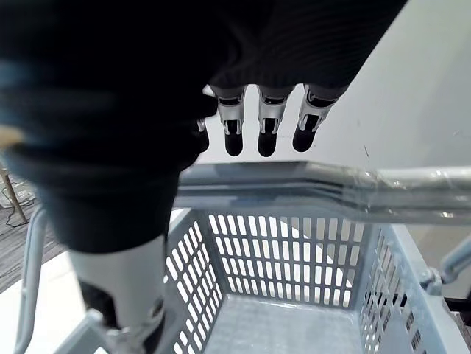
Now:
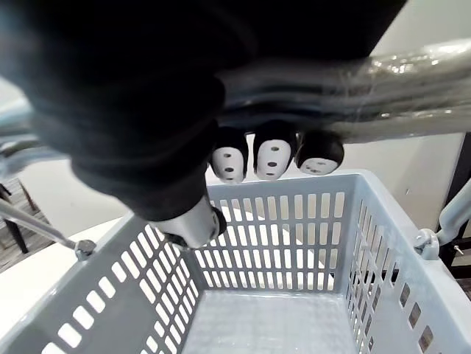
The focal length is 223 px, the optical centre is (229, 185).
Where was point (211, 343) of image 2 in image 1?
[237, 344]
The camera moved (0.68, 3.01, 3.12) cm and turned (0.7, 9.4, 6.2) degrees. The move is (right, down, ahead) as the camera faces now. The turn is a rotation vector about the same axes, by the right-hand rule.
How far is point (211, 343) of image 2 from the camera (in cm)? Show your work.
Match in image 1: (237, 344)
Lens distortion: small
Corrected for the turn = (237, 344) rotated by (-0.7, -9.4, -6.2) degrees = (218, 349)
Disparity in x = 218 - 211 = 7 px, too small to triangulate
Depth by eye ≈ 28.7 cm
